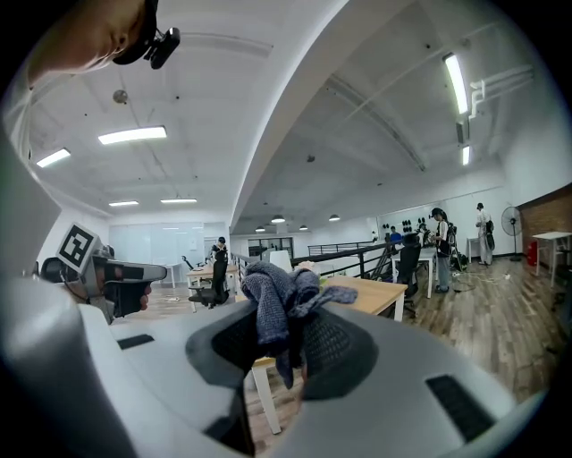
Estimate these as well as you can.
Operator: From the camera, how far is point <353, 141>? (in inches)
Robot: Point <353, 141> sits about 101.8 inches away.
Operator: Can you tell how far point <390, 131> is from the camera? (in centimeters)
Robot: Maybe 212.0 centimeters.
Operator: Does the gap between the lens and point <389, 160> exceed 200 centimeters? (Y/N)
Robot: Y
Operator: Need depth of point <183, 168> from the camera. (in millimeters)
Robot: Roughly 3133 millimeters from the viewpoint.
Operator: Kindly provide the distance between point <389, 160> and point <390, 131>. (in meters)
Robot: Just about 1.306 meters.
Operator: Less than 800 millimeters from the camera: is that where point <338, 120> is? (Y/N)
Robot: N
